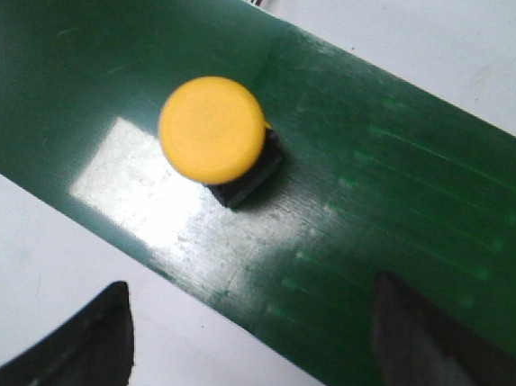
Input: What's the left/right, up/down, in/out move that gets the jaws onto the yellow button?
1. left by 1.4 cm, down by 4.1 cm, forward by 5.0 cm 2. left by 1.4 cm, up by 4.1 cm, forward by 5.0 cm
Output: 2
